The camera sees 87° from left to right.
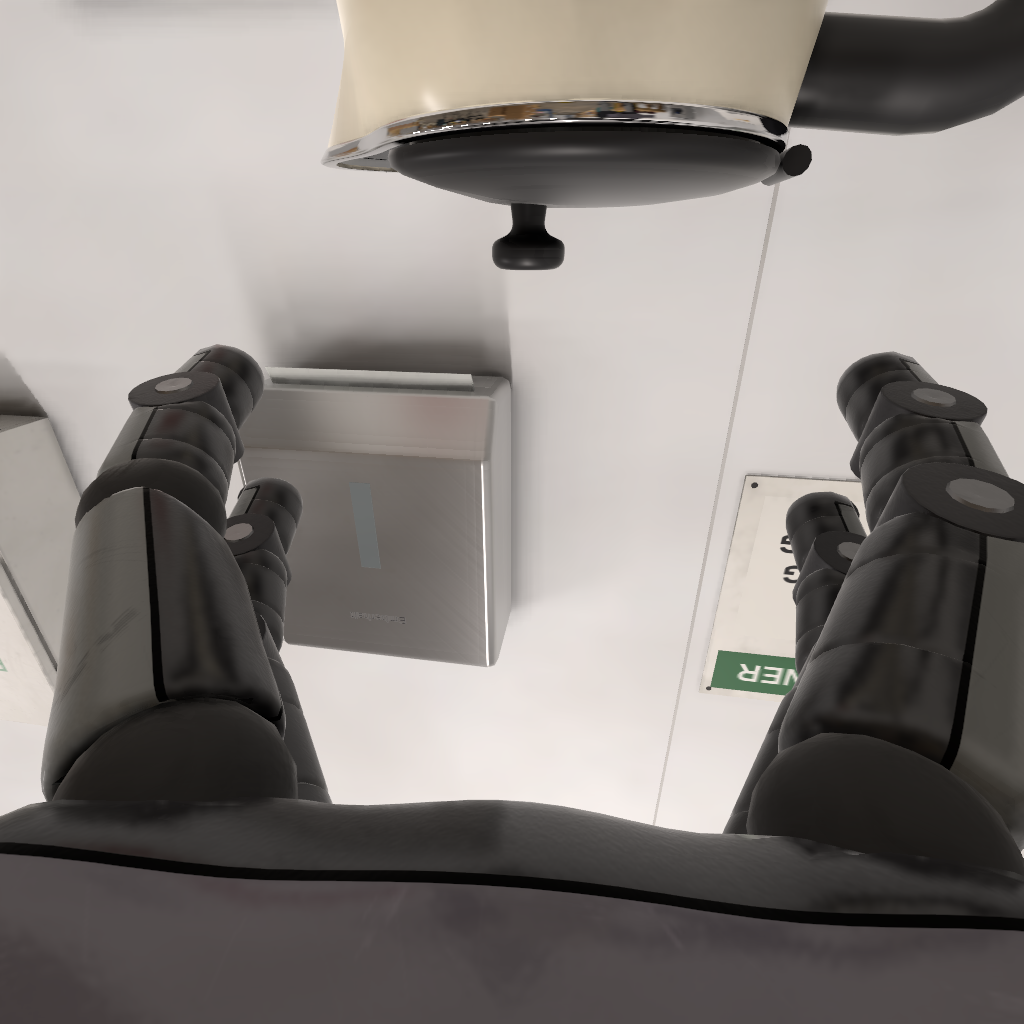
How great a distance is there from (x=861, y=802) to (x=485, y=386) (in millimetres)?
570

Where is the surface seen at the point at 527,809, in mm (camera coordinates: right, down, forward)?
(1, 22, 40)

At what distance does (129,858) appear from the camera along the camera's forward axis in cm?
3.2

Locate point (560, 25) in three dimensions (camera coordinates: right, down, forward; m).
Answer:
(0.009, -0.094, 0.103)

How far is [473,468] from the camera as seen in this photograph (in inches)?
21.29

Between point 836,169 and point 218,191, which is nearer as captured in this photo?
point 836,169

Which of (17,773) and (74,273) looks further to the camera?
(17,773)

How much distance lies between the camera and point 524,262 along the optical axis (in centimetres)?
16.7

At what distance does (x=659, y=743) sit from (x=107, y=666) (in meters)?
0.92

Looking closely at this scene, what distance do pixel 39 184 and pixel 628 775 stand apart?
1140 millimetres

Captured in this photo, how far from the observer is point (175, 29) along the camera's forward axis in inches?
20.64

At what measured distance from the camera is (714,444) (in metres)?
0.62

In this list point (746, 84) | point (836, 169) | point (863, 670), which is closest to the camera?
point (863, 670)

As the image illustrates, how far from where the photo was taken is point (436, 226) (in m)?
0.57

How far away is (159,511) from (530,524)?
2.117ft

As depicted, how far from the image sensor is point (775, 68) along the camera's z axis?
117mm

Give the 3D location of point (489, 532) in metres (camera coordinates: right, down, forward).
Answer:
(-0.024, 0.022, 0.575)

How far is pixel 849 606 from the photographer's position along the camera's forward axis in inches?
2.37

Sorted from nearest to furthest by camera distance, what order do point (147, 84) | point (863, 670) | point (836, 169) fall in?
point (863, 670), point (836, 169), point (147, 84)

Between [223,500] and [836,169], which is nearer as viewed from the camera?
[223,500]

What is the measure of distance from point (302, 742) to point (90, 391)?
0.86 metres

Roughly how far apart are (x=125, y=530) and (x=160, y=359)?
77.0 centimetres

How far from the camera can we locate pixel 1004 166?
0.47m
